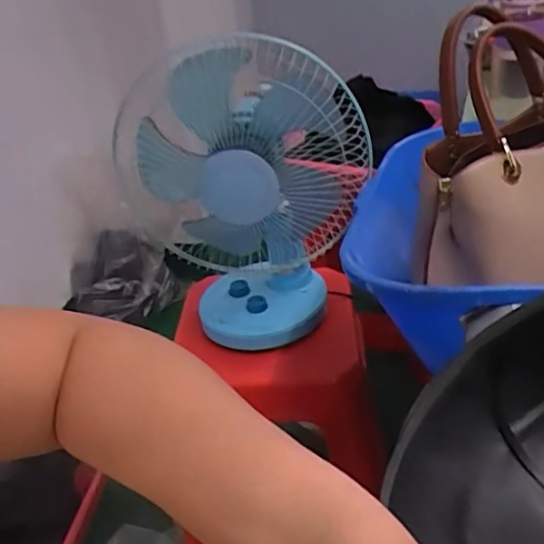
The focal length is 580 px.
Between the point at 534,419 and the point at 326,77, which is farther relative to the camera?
the point at 326,77

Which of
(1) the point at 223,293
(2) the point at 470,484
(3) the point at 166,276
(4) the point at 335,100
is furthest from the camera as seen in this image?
(3) the point at 166,276

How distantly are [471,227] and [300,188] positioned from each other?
25.0 centimetres

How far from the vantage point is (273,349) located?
895 millimetres

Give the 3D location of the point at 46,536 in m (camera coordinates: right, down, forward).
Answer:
(-0.444, 0.520, 1.143)

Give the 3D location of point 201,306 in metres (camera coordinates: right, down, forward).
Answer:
(-0.118, 0.057, 0.974)

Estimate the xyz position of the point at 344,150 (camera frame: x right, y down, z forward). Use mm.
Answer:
(88, -149, 709)

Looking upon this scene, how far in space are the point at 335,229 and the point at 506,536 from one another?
20.30 inches

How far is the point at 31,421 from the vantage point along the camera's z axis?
1.041 ft

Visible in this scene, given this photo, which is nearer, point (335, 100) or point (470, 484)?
point (470, 484)

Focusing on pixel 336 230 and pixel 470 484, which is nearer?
pixel 470 484

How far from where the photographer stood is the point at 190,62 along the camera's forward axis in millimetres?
690

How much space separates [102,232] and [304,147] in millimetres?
1151

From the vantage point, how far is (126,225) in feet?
5.518

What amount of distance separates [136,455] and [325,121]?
47.8 centimetres

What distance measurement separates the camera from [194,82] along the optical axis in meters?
0.753

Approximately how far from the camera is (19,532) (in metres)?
1.133

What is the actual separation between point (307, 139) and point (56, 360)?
0.470 m

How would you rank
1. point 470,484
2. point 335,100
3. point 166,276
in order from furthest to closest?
point 166,276 → point 335,100 → point 470,484

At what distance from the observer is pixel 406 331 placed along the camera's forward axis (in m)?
0.580

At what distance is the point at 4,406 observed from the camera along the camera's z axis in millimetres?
308

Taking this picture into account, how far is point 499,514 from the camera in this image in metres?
0.297

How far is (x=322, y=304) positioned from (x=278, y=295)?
0.078 metres
